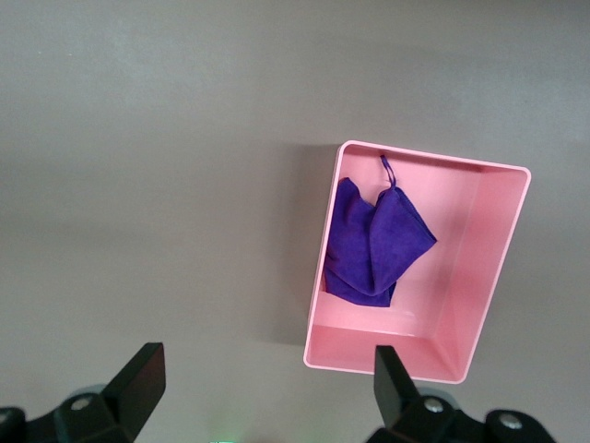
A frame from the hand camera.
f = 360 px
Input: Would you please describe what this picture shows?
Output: The picture shows a purple cloth with a hanging loop lying inside a pink rectangular bin on a plain grey surface, with two black gripper fingers at the bottom edge.
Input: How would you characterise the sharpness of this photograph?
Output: Reasonably sharp and clear
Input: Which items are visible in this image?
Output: A pink bin, a purple cloth, two black gripper fingers and a grey surface are visible.
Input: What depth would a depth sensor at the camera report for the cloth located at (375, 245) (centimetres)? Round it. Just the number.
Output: 54
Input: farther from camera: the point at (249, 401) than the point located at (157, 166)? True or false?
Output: true
